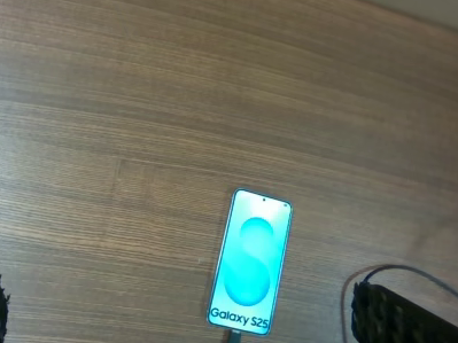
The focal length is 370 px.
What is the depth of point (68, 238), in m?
0.377
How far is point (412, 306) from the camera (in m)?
0.078
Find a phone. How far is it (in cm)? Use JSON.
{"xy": [258, 220], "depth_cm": 41.2}
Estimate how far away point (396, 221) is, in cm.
45.6
